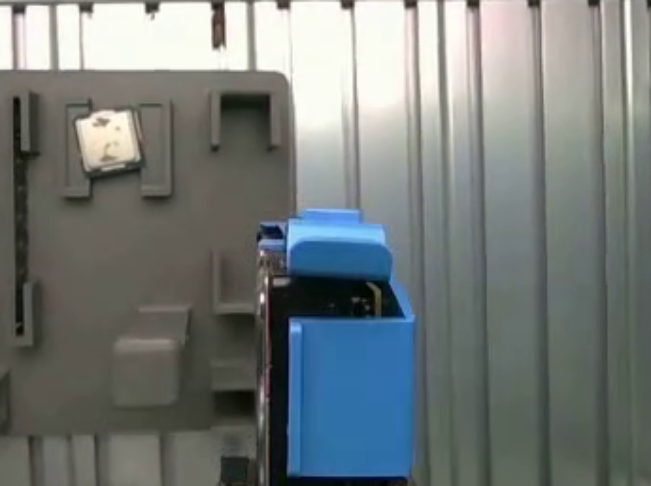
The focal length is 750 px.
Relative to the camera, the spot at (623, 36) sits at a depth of 48.4 cm.
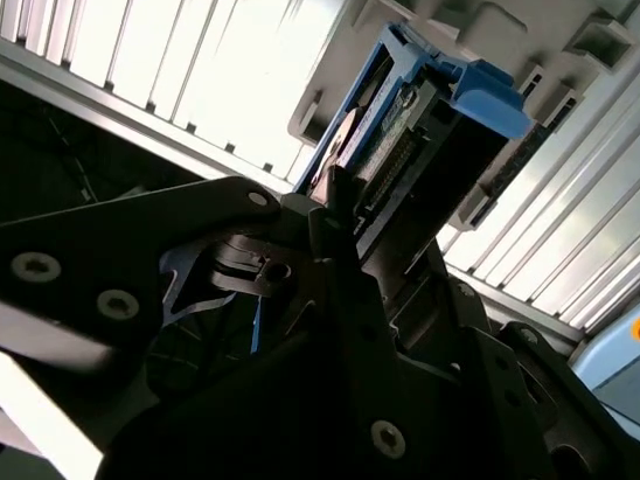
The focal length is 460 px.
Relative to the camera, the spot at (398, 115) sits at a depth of 14.1 cm.
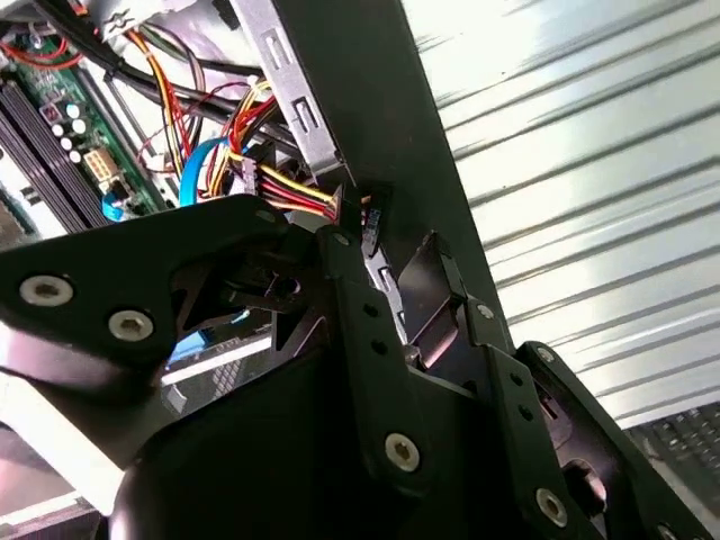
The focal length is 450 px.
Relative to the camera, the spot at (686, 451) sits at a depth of 48.0 cm.
